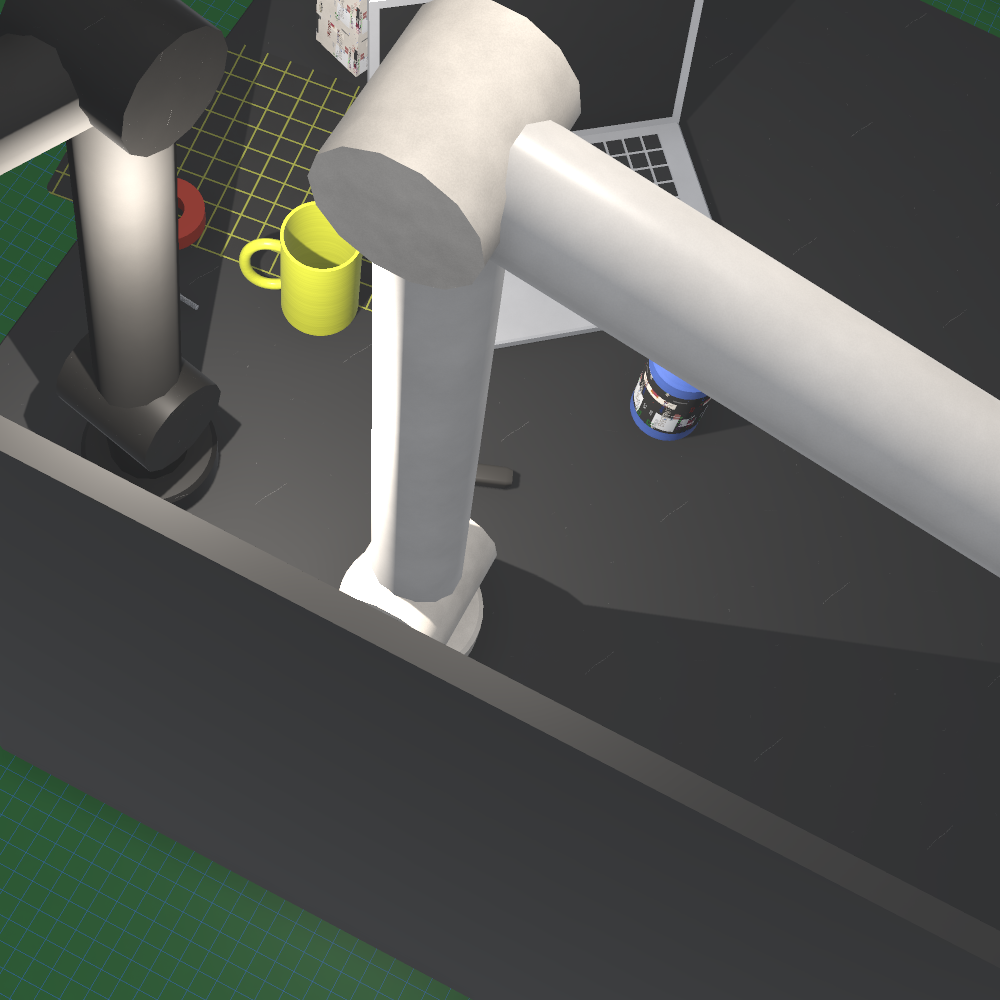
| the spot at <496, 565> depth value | 1.4 m |
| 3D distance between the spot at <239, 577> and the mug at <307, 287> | 0.5 m |
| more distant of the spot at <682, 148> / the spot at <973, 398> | the spot at <682, 148> |
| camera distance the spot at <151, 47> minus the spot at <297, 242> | -0.6 m |
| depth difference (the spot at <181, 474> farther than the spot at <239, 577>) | 0.4 m |
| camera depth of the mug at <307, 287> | 1.4 m |
